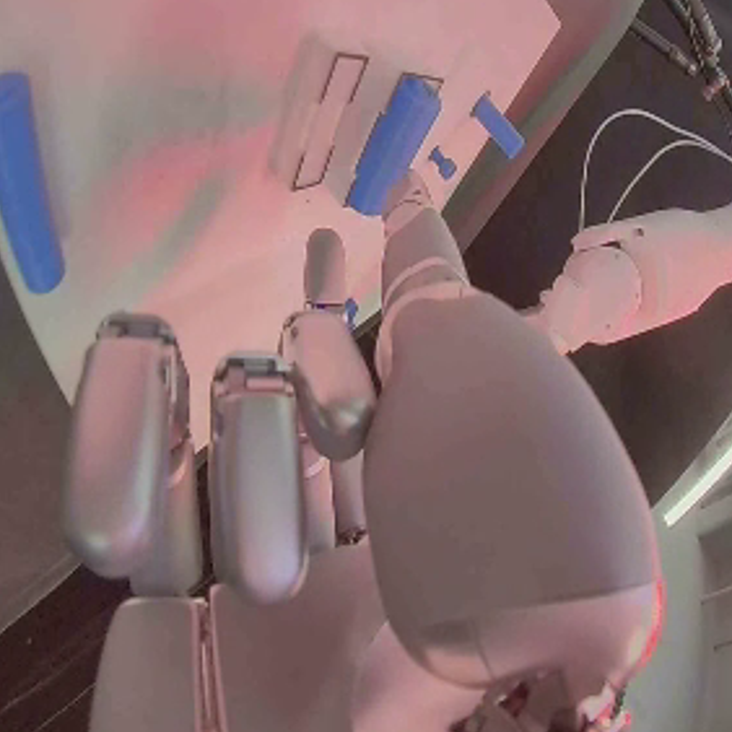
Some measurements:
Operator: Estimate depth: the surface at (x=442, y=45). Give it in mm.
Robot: approximately 158 millimetres
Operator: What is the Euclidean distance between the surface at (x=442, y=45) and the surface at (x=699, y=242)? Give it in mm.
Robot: approximately 354 millimetres
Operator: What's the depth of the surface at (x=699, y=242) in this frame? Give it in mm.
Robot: approximately 272 millimetres
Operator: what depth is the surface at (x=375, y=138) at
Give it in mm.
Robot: approximately 154 millimetres
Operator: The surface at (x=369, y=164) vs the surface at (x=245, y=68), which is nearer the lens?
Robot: the surface at (x=245, y=68)
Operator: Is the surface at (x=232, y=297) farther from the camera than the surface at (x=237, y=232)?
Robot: yep
